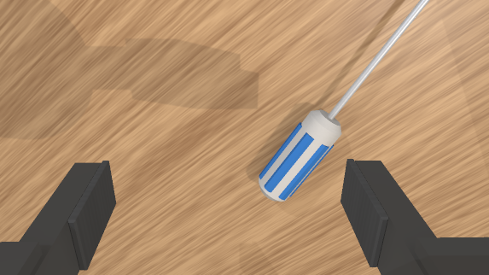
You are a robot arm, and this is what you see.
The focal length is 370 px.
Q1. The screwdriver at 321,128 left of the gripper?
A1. No

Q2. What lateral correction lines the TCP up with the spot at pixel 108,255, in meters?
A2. 0.073 meters to the left

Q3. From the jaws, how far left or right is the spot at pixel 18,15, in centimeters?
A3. 9.1 centimeters to the left

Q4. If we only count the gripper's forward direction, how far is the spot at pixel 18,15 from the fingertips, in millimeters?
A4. 69 millimeters

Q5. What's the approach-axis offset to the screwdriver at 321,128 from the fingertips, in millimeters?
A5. 48 millimeters

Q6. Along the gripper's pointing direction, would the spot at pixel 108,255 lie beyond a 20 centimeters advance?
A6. No

